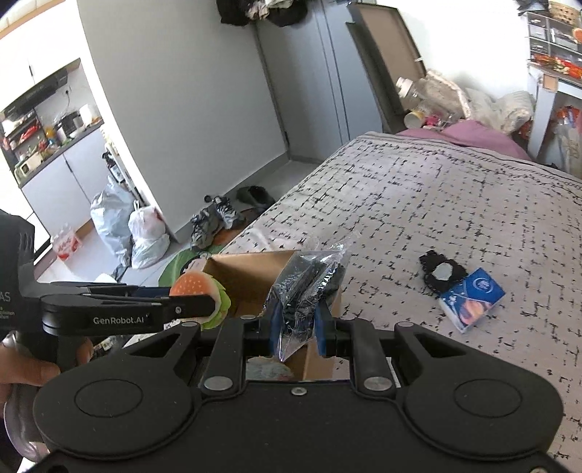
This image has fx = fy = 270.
| camera-to-surface at (287, 72) distance (inches) | 52.4 |
| sensor-to-surface at (227, 187) distance (inches) | 59.5 |
| the surface at (506, 188) vs the surface at (193, 100) nearer | surface at (506, 188) |
| distance camera to the surface at (355, 108) (inches) | 48.7 |
| the surface at (70, 304) range from camera (inches) | 4.4 |
| distance from the surface at (355, 108) to the surface at (287, 72) (inches) | 18.1 |
